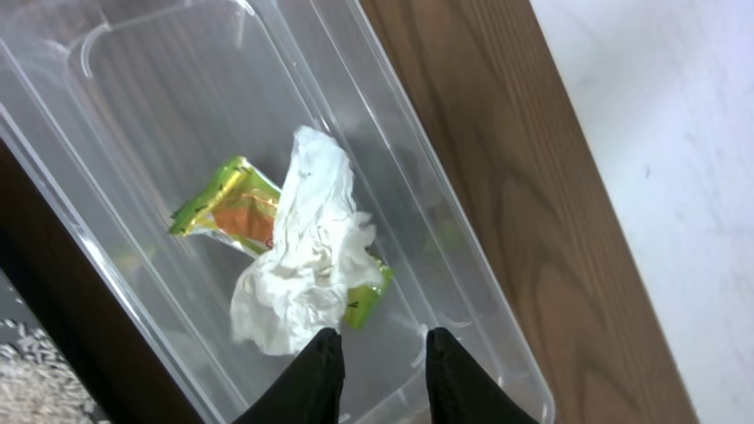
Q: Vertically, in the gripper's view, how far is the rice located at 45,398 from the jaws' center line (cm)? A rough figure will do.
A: Down by 11 centimeters.
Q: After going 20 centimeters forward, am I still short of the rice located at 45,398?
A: No.
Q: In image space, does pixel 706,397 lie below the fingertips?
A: Yes.
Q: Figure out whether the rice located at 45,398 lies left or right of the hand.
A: Left.
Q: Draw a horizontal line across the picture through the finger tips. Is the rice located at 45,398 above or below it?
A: Below.
